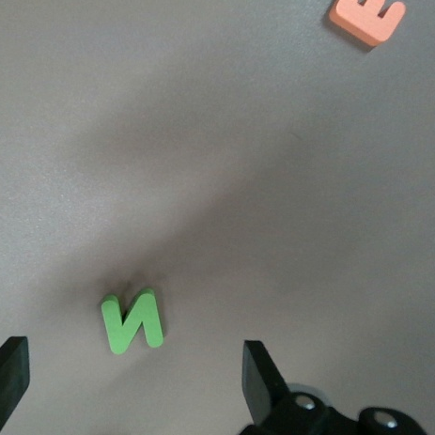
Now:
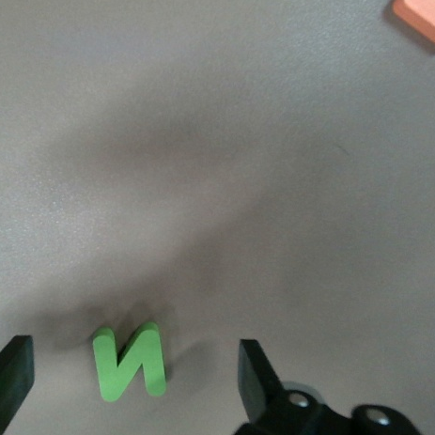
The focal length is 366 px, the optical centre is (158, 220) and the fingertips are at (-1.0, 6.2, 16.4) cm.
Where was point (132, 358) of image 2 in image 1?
[133, 317]
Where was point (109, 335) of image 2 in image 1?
[114, 301]
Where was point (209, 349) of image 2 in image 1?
[197, 308]
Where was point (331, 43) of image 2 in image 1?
[280, 49]
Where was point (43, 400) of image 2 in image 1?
[64, 358]
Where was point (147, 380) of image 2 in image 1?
[147, 335]
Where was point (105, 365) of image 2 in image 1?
[112, 324]
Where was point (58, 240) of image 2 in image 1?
[67, 226]
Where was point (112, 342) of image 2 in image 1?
[117, 306]
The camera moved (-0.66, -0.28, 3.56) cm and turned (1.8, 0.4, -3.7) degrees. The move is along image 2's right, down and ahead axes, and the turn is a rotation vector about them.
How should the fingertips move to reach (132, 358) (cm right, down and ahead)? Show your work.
Match in image 1: (133, 317)
Lens distortion: small
Corrected for the turn = (133, 317) rotated by (-1.8, -0.4, 3.7) degrees = (124, 328)
Parallax in y = 328 - 358 = -30 px
Pixels from centre = 328 - 220 = 108 px
Depth = (focal length * move down - pixels from centre * move ahead) / parallax = (366 * (-0.28) - 108 * 3.56) / (-30) = (-102.48 - 384.48) / (-30) = -486.96 / (-30) = 16.2 cm
Right of the camera = (x - centre x) * depth / focal length = (132 - 158) * 16.2 / 366 = -1.2 cm
Down from the camera = (y - centre y) * depth / focal length = (358 - 220) * 16.2 / 366 = 6.1 cm
Offset = (right, down, depth) - fingertips = (-1.2, 6.1, 16.2) - (-1.0, 6.2, 16.4) = (-0.2, -0.1, -0.2) cm
Would the fingertips close on that exact spot? yes
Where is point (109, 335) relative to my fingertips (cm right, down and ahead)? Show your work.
Match in image 1: (114, 301)
Lens distortion: small
Corrected for the turn = (114, 301) rotated by (-1.8, -0.4, 3.7) degrees = (106, 310)
Parallax in y = 310 - 335 = -25 px
Pixels from centre = 310 - 220 = 90 px
Depth = (focal length * move down - pixels from centre * move ahead) / parallax = (366 * (-0.28) - 90 * 3.56) / (-25) = (-102.48 - 320.4) / (-25) = -422.88 / (-25) = 16.9 cm
Right of the camera = (x - centre x) * depth / focal length = (109 - 158) * 16.9 / 366 = -2.3 cm
Down from the camera = (y - centre y) * depth / focal length = (335 - 220) * 16.9 / 366 = 5.3 cm
Offset = (right, down, depth) - fingertips = (-2.3, 5.3, 16.9) - (-1.0, 6.2, 16.4) = (-1.3, -0.9, 0.5) cm
Would the fingertips close on that exact spot? maybe
